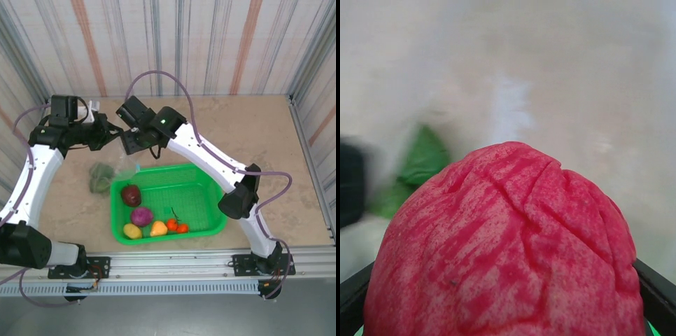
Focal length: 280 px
**Question:** How far do you reckon the pink-red fruit at (501,245) is from pixel (538,192)? Report lengths in cm. Format: JSON
**Answer:** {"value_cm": 1.8}

**Question:** the depth at the pink-red fruit at (501,245)? Report lengths in cm. Format: JSON
**Answer:** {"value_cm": 6.6}

**Question:** From the camera, how far is pixel (469,226)? Report lengths in cm. Format: JSON
**Answer:** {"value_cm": 7.0}

**Question:** What's the distance between pixel (572,274) and pixel (351,136)? Report lengths in cm. Format: JSON
**Answer:** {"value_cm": 38.6}

**Question:** How far away does pixel (538,192) sit from the point where this was shot? Report lengths in cm. Format: JSON
**Answer:** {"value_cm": 7.7}

**Question:** What is the depth value of pixel (425,123)? Report lengths in cm. Format: JSON
**Answer:** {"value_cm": 36.0}

**Question:** What's the spatial distance between pixel (546,30) and pixel (469,226)? Report lengths in cm. Format: JSON
**Answer:** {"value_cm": 35.4}

